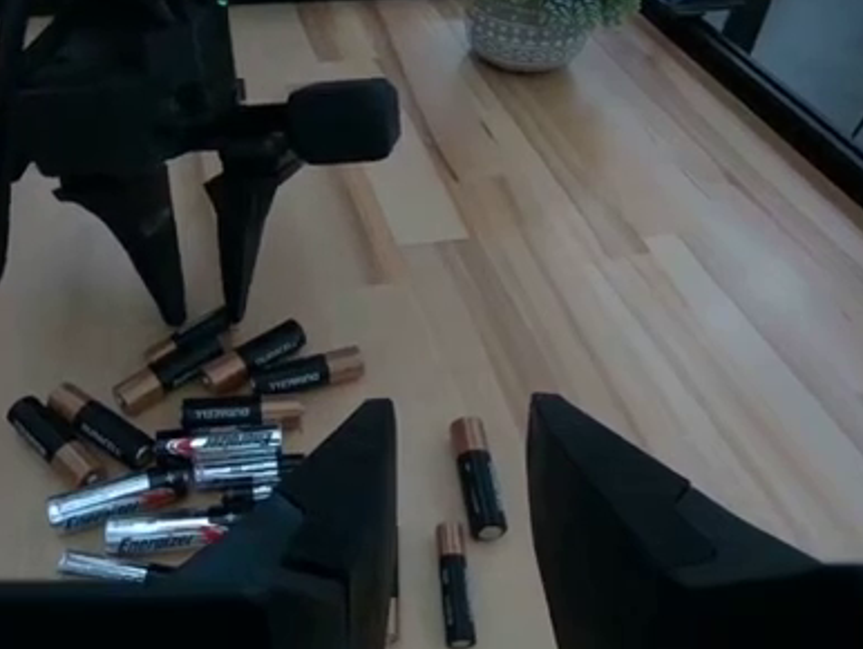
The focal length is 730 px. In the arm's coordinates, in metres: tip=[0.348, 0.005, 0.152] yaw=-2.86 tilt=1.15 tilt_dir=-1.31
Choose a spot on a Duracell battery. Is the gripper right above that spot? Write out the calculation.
Duracell battery: pixel (45, 433)
Where the gripper would land: below the picture
Gap right in the picture ≈ -0.134 m
Gap up in the picture ≈ 0.101 m
Picture right, in the arm's axes = (cos(yaw), sin(yaw)) = (cos(-2.86), sin(-2.86)) = (-0.961, -0.278)
Picture up, in the arm's axes = (-sin(yaw), cos(yaw)) = (0.278, -0.961)
Move = gap right * picture right + gap up * picture up = -0.134 * (-0.961, -0.278) + 0.101 * (0.278, -0.961) = (0.157, -0.060) m
Target = tip + move = (0.348, 0.005) + (0.157, -0.060) = (0.505, -0.055) m
Length of the move = sqrt(0.157^2 + (-0.060)^2) = 0.168 m
Lined up (within 0.02 m)? 0.168 >= 0.02, so no
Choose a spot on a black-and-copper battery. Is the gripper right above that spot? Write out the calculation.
Black-and-copper battery: pixel (338, 368)
Where the gripper would land: below the picture
Gap right in the picture ≈ -0.021 m
Gap up in the picture ≈ 0.143 m
Picture right, in the arm's axes = (cos(yaw), sin(yaw)) = (cos(-2.86), sin(-2.86)) = (-0.961, -0.278)
Picture up, in the arm's axes = (-sin(yaw), cos(yaw)) = (0.278, -0.961)
Move = gap right * picture right + gap up * picture up = -0.021 * (-0.961, -0.278) + 0.143 * (0.278, -0.961) = (0.060, -0.132) m
Target = tip + move = (0.348, 0.005) + (0.060, -0.132) = (0.408, -0.127) m
Length of the move = sqrt(0.060^2 + (-0.132)^2) = 0.145 m
Lined up (within 0.02 m)? 0.145 >= 0.02, so no
